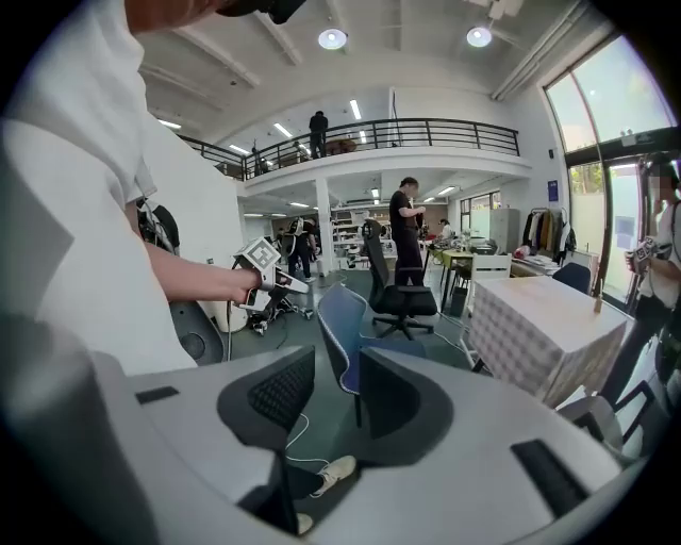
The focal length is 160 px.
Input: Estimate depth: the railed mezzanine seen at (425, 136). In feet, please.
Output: About 9.6 feet.
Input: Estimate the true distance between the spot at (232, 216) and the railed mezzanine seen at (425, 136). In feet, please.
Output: About 14.7 feet.
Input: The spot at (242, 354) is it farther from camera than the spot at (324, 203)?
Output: No.
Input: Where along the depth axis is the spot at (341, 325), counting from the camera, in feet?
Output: About 2.3 feet.
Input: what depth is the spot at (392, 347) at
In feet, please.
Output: About 2.8 feet.
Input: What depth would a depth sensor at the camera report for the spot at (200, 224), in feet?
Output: About 5.4 feet.
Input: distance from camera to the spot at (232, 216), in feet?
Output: About 7.5 feet.
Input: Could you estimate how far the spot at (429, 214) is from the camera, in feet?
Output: About 18.7 feet.
